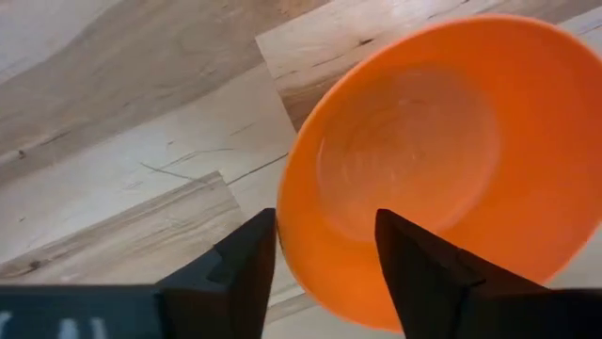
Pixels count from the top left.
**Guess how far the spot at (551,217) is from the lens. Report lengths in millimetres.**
127 mm

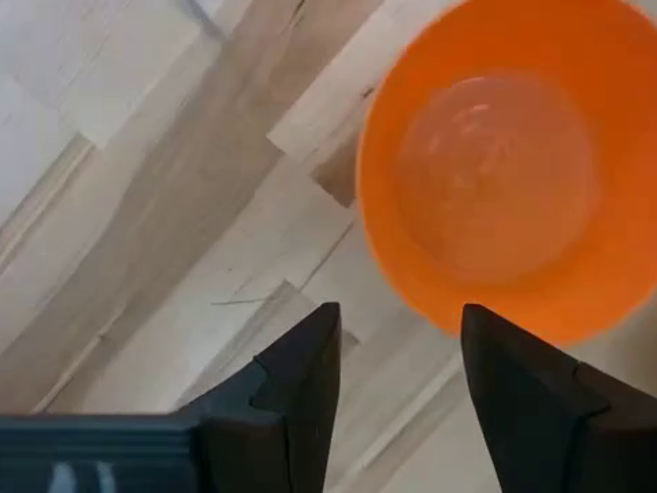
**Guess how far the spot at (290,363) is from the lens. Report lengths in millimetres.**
73 mm

